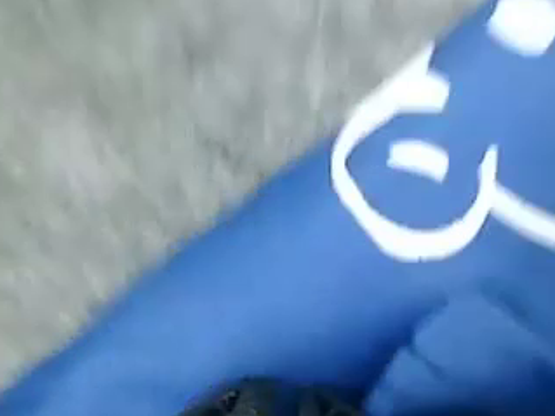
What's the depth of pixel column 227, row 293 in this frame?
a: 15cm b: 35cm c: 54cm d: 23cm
a

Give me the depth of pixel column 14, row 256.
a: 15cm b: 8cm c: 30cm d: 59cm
a

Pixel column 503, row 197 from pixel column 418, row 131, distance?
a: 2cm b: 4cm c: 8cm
a

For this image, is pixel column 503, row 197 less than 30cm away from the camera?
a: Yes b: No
a

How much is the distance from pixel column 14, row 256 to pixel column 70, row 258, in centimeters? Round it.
1cm.

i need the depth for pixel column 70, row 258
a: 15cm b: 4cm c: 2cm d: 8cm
a

